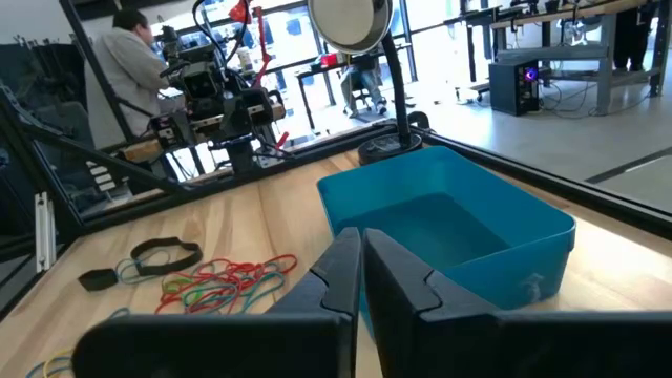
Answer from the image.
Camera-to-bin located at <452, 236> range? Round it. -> Approximately 39 cm.
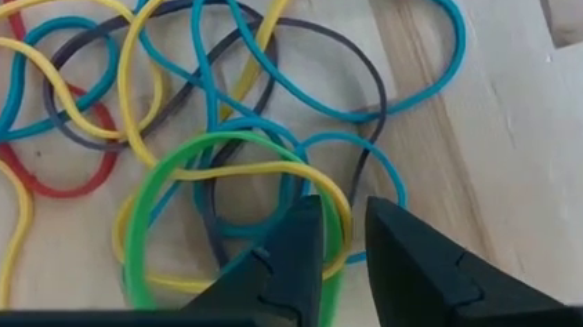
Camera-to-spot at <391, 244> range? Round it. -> Approximately 9 cm.
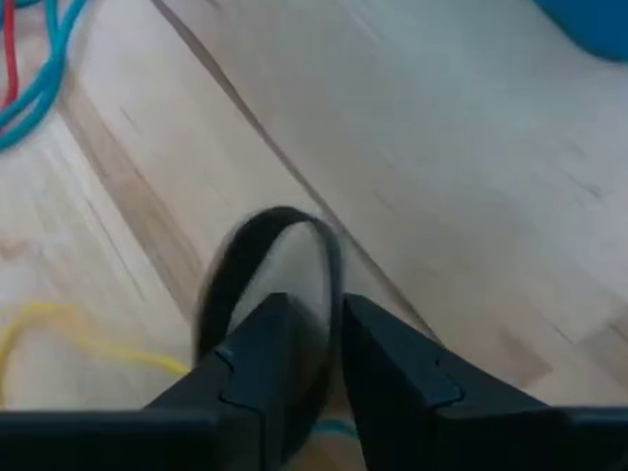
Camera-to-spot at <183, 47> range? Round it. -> Approximately 13 cm.
